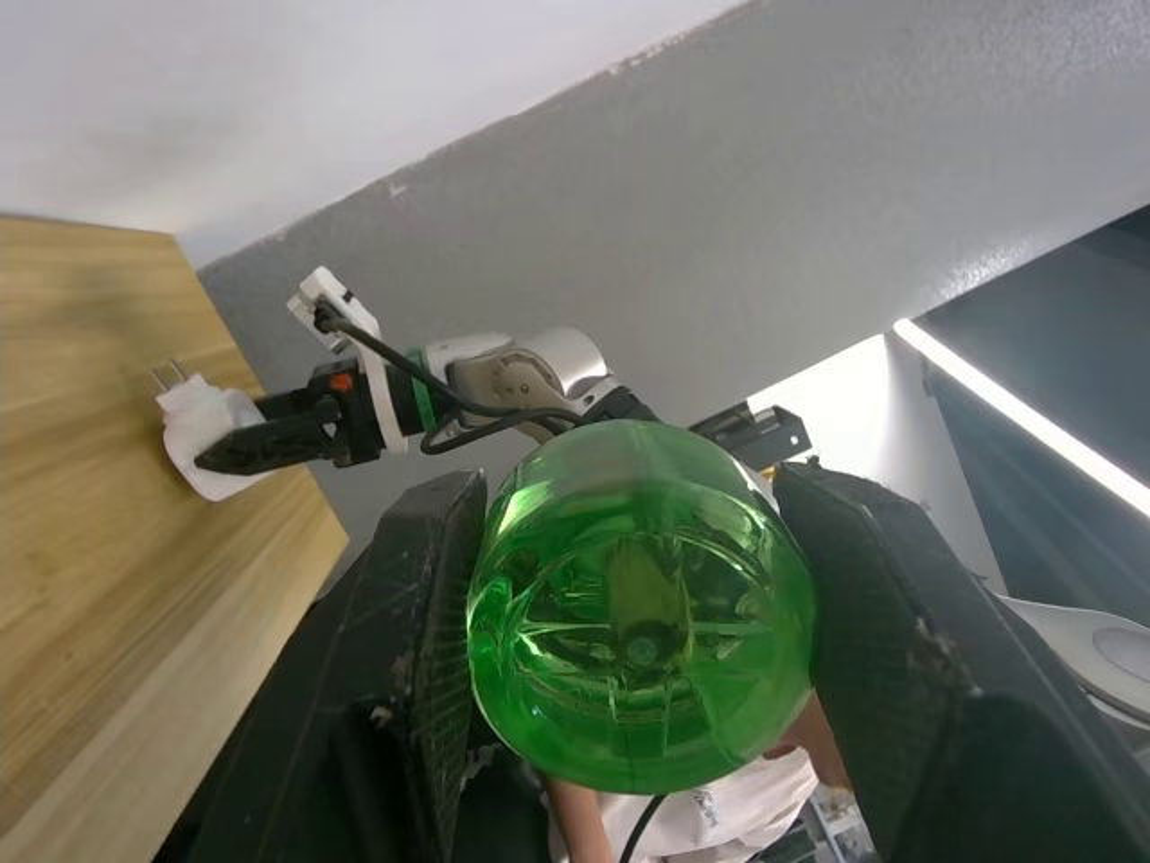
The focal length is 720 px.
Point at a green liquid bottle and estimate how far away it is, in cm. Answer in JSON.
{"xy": [640, 606], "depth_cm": 8.1}
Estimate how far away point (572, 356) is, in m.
0.422
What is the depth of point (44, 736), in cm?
29.0
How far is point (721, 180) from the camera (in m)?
0.742
